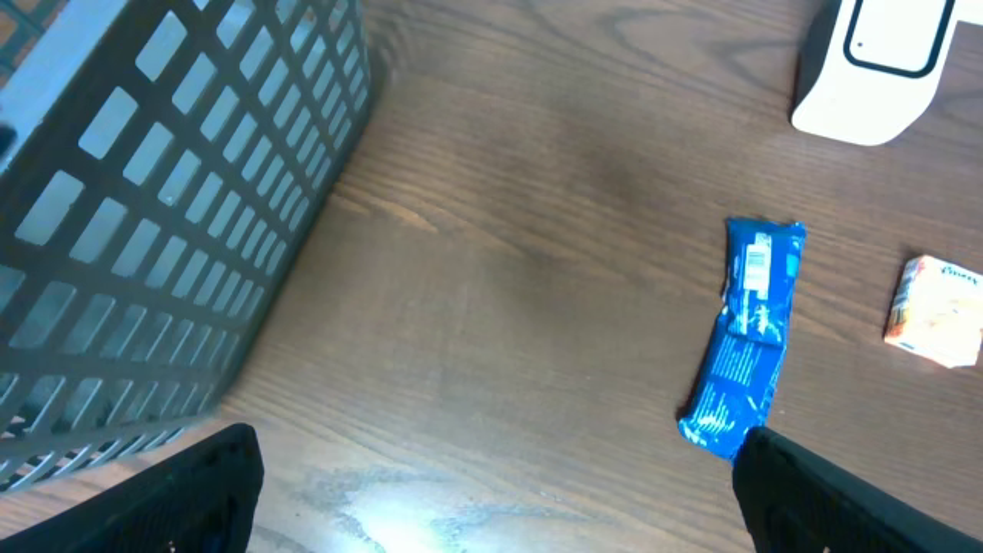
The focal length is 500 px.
Looking down the gripper's axis, the fingertips are behind the blue wrapper located at column 748, row 343 by 24.5 centimetres.
In the left-right direction, the blue wrapper located at column 748, row 343 is displaced from the claw by 19.2 centimetres right.
